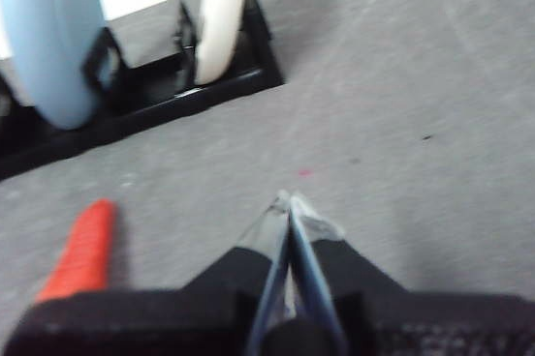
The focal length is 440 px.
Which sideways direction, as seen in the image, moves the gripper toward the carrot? left
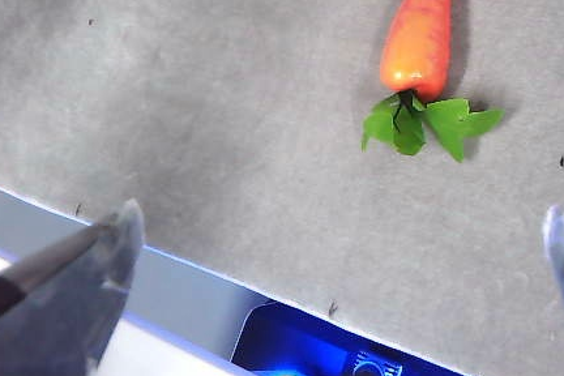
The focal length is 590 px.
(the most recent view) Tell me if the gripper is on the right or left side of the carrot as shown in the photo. left
